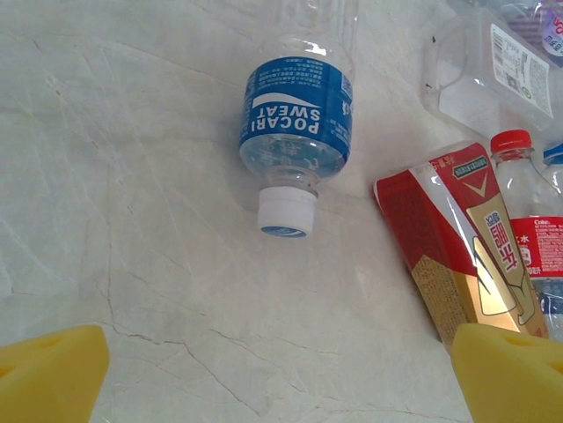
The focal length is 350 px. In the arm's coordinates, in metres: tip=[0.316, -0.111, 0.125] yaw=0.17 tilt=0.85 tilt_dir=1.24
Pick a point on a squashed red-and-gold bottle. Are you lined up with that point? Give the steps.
Squashed red-and-gold bottle: pixel (457, 256)
Going straight down, the gripper lands at: (182, 326)
Error right in the picture ≈ 0.151 m
Error up in the picture ≈ 0.038 m
Picture right, in the arm's axes = (cos(yaw), sin(yaw)) = (cos(0.17), sin(0.17)) = (0.986, 0.169)
Picture up, in the arm's axes = (-sin(yaw), cos(yaw)) = (-0.169, 0.986)
Move = error right · picture right + error up · picture up = 0.151 · (0.986, 0.169) + 0.038 · (-0.169, 0.986) = (0.142, 0.063) m
New position = tip + move = (0.316, -0.111) + (0.142, 0.063) = (0.458, -0.048) m
Distance to move = √(0.142² + 0.063²) = 0.155 m
Lined up (within 0.02 m)? 0.155 ≥ 0.02, so no
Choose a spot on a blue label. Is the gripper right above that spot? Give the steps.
Blue label: pixel (298, 115)
Going straight down, the gripper lands at: (182, 326)
Error right in the picture ≈ 0.034 m
Error up in the picture ≈ 0.100 m
Picture right, in the arm's axes = (cos(yaw), sin(yaw)) = (cos(0.17), sin(0.17)) = (0.986, 0.169)
Picture up, in the arm's axes = (-sin(yaw), cos(yaw)) = (-0.169, 0.986)
Move = error right · picture right + error up · picture up = 0.034 · (0.986, 0.169) + 0.100 · (-0.169, 0.986) = (0.017, 0.104) m
New position = tip + move = (0.316, -0.111) + (0.017, 0.104) = (0.333, -0.007) m
Distance to move = √(0.017² + 0.104²) = 0.105 m
Lined up (within 0.02 m)? 0.105 ≥ 0.02, so no
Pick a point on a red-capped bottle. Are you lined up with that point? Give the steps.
Red-capped bottle: pixel (528, 221)
Going straight down, the gripper lands at: (182, 326)
Error right in the picture ≈ 0.241 m
Error up in the picture ≈ 0.069 m
Picture right, in the arm's axes = (cos(yaw), sin(yaw)) = (cos(0.17), sin(0.17)) = (0.986, 0.169)
Picture up, in the arm's axes = (-sin(yaw), cos(yaw)) = (-0.169, 0.986)
Move = error right · picture right + error up · picture up = 0.241 · (0.986, 0.169) + 0.069 · (-0.169, 0.986) = (0.226, 0.109) m
New position = tip + move = (0.316, -0.111) + (0.226, 0.109) = (0.542, -0.002) m
Distance to move = √(0.226² + 0.109²) = 0.251 m
Lined up (within 0.02 m)? 0.251 ≥ 0.02, so no
